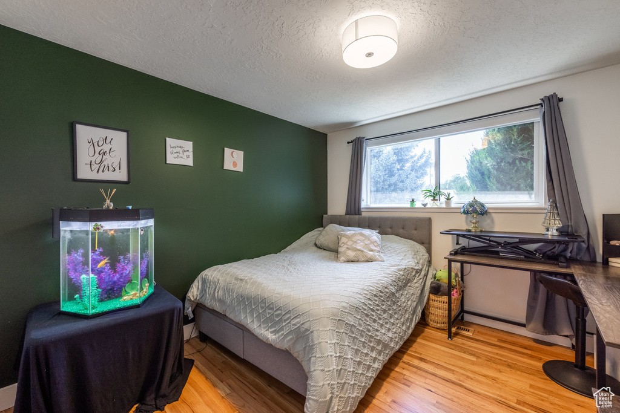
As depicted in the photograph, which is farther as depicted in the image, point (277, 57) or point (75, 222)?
point (277, 57)

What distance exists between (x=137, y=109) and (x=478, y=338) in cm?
375

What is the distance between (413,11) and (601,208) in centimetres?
232

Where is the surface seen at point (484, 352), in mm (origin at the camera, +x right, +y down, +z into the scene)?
(1508, 1270, 2211)

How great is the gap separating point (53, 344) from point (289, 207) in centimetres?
252

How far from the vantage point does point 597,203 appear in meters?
2.20

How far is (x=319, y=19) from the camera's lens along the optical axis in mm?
1594

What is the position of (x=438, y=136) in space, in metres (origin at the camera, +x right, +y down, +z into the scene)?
(1.55, -0.84, 3.10)

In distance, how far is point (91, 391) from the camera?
1.40 meters

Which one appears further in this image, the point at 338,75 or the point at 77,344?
the point at 338,75

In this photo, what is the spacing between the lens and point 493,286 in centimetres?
270

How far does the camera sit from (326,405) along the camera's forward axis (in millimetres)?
1300

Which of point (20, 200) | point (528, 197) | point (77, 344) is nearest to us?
point (77, 344)

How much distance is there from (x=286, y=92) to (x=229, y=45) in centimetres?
85

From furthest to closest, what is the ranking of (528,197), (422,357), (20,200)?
(528,197)
(422,357)
(20,200)

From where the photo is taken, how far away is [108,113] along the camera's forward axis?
202 cm

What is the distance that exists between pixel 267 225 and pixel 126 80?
197 centimetres

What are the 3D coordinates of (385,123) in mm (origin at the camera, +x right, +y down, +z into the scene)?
(1041, -1145, 3523)

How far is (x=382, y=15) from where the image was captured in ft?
5.10

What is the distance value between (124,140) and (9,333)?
1498 millimetres

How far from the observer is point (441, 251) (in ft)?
10.0

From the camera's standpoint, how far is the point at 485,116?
107 inches

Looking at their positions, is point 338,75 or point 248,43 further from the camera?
point 338,75
